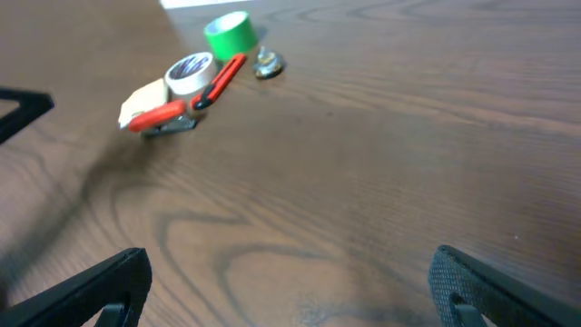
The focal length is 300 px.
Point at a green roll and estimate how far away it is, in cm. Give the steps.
Location: (231, 34)
Endpoints: (209, 44), (251, 26)
Size in pixels = sqrt((251 - 209)^2 + (44 - 26)^2) = 46 px
Physical size ≈ 8.3 cm
Depth = focal length * physical size / size in pixels = 300 * 8.3 / 46 = 54.1 cm
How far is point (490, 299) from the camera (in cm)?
6.7
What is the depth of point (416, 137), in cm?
28.9
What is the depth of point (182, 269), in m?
0.269
